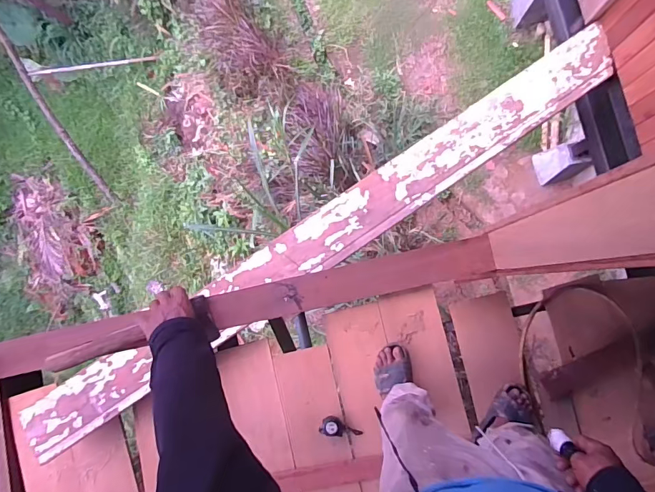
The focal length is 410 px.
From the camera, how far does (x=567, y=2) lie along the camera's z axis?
1642mm

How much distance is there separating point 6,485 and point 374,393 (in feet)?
4.603

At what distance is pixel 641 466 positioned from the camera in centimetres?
137.4

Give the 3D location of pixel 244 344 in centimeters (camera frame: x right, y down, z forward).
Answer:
(-29.5, 35.1, 147.8)

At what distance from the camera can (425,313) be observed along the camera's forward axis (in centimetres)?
143.2

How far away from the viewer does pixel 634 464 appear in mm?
1379

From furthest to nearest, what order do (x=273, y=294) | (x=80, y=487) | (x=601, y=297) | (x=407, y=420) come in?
1. (x=80, y=487)
2. (x=601, y=297)
3. (x=407, y=420)
4. (x=273, y=294)

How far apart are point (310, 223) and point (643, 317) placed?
1.092 meters

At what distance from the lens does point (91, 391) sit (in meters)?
1.385

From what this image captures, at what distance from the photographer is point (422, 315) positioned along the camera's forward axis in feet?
4.695

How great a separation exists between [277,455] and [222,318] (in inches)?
32.71

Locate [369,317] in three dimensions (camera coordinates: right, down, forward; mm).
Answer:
(146, 248, 1445)

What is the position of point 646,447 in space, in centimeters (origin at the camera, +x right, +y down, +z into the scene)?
(105.5, 66.7, 137.1)

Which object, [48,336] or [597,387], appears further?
[597,387]

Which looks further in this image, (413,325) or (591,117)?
(591,117)

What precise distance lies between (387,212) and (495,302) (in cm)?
48.4

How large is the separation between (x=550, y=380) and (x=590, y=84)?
3.361 ft

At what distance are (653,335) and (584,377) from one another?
0.240m

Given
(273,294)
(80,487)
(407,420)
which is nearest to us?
(273,294)

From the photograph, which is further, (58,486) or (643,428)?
(58,486)

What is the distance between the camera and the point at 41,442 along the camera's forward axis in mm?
1362

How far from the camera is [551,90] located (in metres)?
1.423

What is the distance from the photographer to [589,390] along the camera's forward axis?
1376 mm
